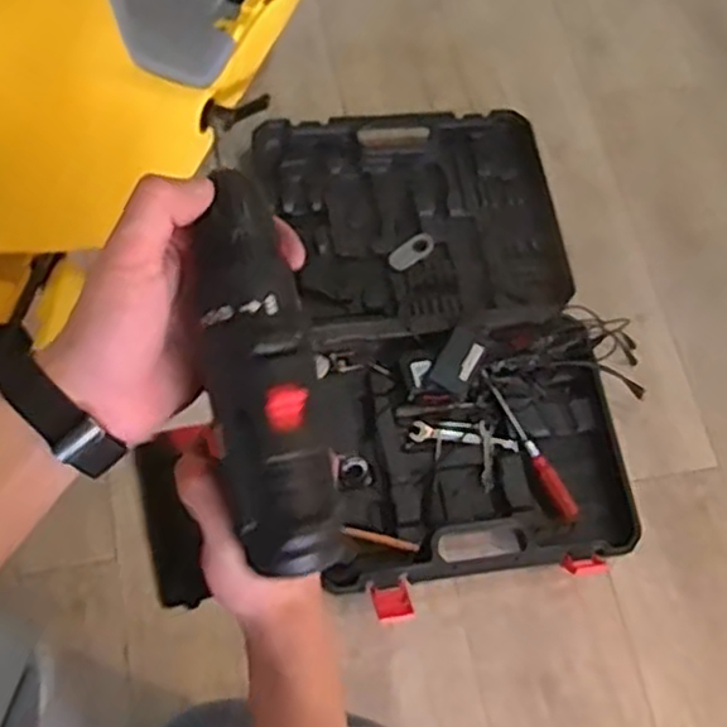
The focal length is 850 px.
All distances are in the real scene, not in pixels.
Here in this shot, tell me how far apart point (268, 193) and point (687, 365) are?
25.09 inches

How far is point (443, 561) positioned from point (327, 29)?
2.615 feet

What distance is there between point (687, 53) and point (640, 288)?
39.4cm

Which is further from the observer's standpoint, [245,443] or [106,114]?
[106,114]

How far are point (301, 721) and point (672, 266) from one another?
40.54 inches

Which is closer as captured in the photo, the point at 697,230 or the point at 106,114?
the point at 106,114

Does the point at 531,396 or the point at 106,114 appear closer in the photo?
the point at 106,114

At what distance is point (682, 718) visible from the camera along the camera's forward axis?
103.6cm

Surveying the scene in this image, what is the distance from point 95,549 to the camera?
95.3 centimetres

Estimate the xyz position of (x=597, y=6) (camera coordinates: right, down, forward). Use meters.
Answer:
(0.387, -0.590, 1.437)

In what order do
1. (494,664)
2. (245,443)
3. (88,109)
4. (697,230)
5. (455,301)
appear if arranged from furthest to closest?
(697,230) → (455,301) → (494,664) → (88,109) → (245,443)

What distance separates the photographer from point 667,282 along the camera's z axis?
1.255 meters

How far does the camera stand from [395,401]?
3.571 feet

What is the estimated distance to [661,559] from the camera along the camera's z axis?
1.095m

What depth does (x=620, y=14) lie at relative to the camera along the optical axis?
4.657 ft

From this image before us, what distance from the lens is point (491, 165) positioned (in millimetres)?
1248

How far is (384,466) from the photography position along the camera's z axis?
105.3 centimetres

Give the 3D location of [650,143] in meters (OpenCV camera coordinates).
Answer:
(0.432, -0.332, 1.304)

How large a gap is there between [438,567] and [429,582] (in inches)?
1.96

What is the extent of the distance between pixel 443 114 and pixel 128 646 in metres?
0.844

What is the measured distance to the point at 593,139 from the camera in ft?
4.366

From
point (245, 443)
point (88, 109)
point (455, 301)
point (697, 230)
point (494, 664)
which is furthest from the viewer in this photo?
point (697, 230)

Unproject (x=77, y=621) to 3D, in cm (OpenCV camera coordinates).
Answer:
(-31.5, 28.4, 91.5)
